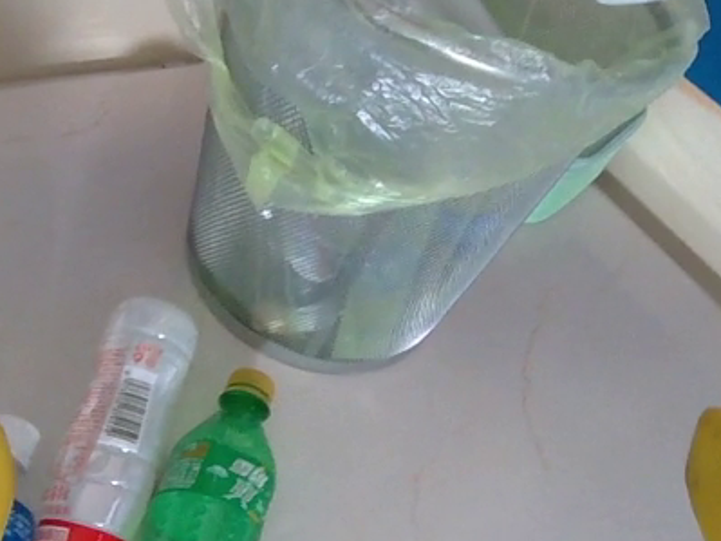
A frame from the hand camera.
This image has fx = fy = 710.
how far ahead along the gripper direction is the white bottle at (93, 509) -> Something like 17.3 cm.
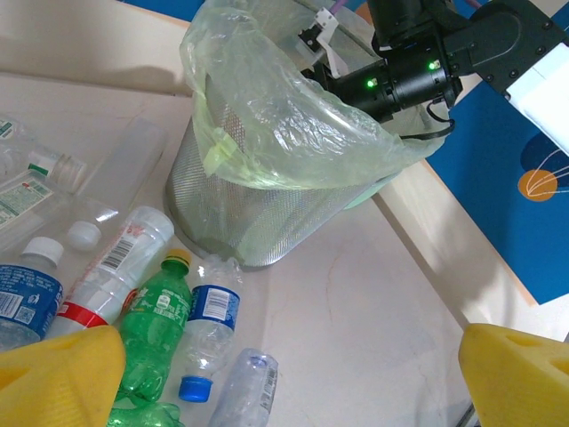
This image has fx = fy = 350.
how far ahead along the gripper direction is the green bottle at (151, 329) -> Something like 17.9 cm.
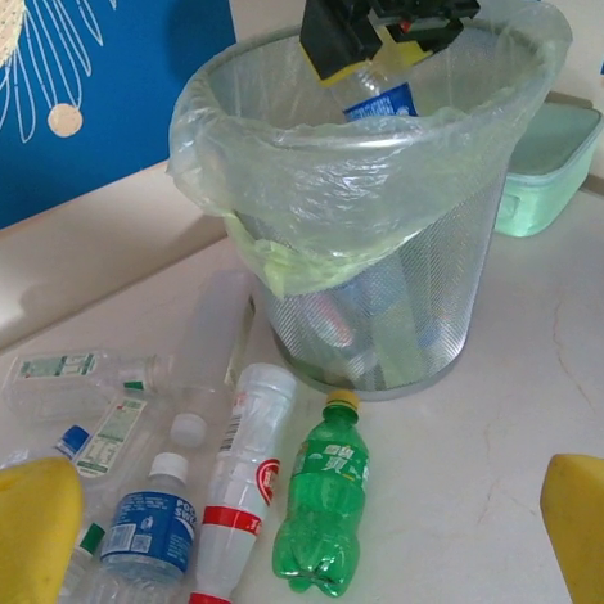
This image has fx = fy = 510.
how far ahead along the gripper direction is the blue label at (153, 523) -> Something like 18.5 cm.
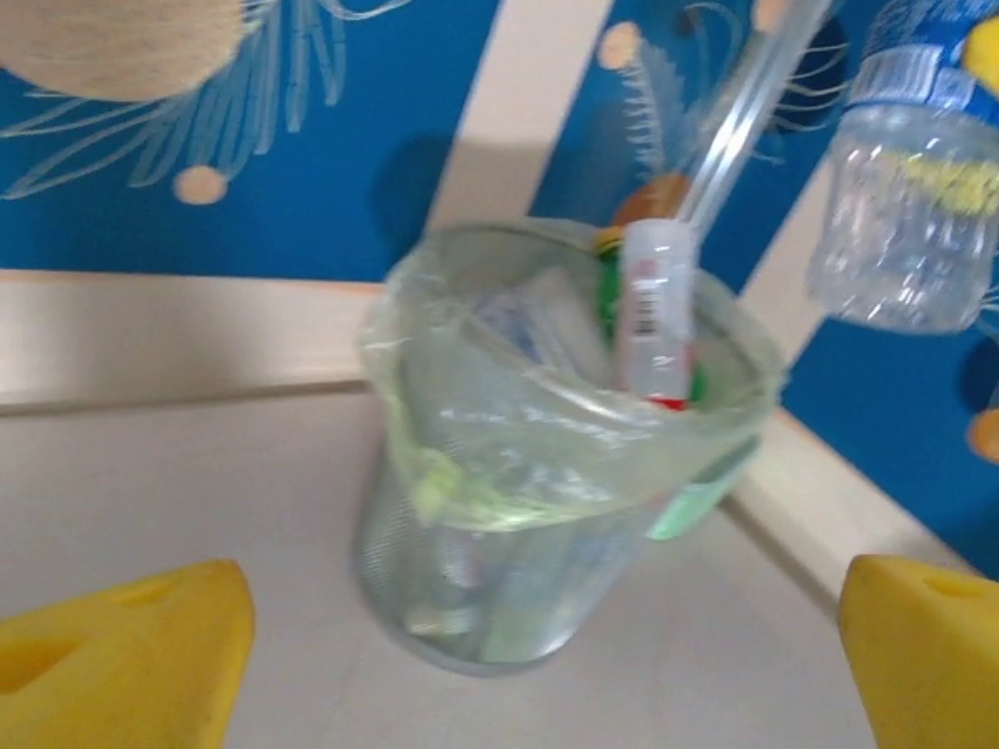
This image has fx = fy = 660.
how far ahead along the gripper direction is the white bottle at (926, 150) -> Something like 17.8 cm.
